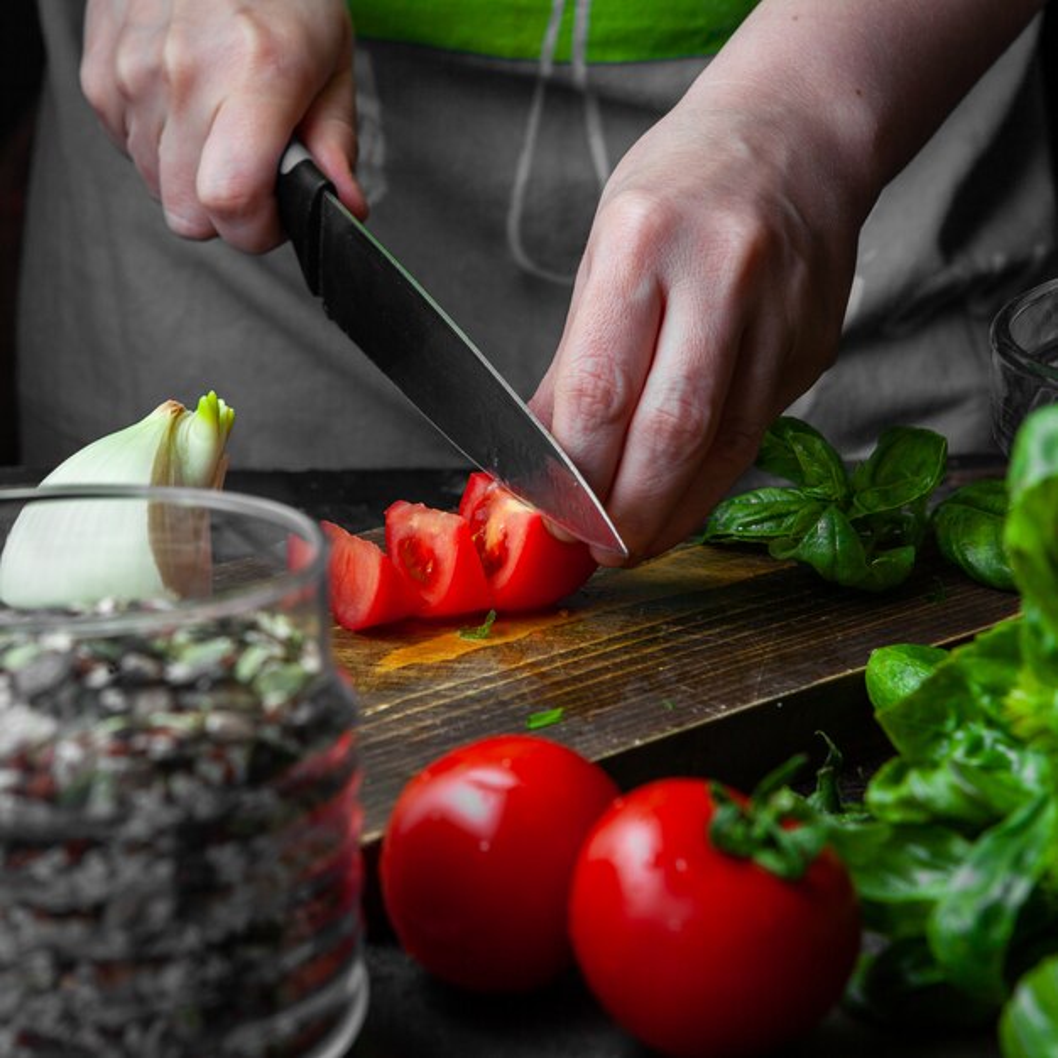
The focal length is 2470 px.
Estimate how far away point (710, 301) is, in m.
0.816
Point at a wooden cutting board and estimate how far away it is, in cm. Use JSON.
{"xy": [658, 671], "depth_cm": 81.2}
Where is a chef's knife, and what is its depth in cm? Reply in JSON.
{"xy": [428, 352], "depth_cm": 84.8}
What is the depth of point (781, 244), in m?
0.842
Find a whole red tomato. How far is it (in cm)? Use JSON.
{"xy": [492, 861], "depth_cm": 62.1}
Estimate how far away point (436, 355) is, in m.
0.844
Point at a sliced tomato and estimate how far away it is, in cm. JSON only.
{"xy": [521, 550], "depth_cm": 84.8}
